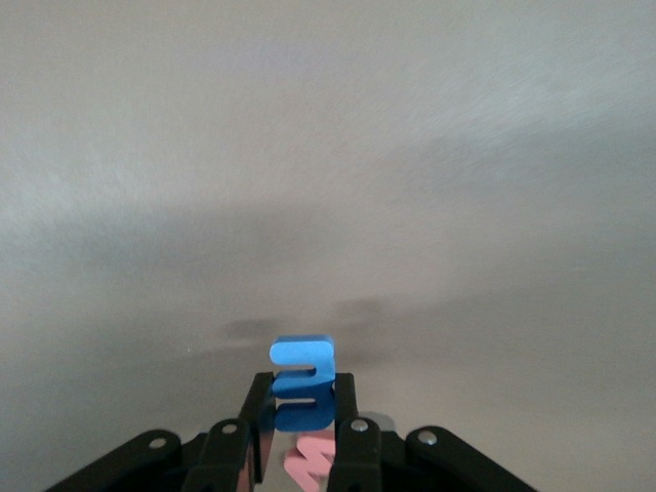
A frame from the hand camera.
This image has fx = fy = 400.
Question: Which is farther away in this picture, the blue letter at column 303, row 379 or the pink letter at column 313, row 463?
Answer: pink letter

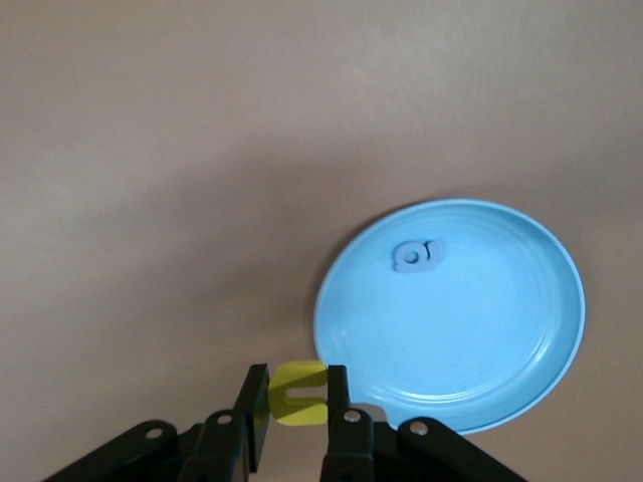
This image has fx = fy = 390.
Question: Which is farther away in this picture, the small yellow letter at column 299, row 395 or the spot at pixel column 460, row 104?
Answer: spot at pixel column 460, row 104

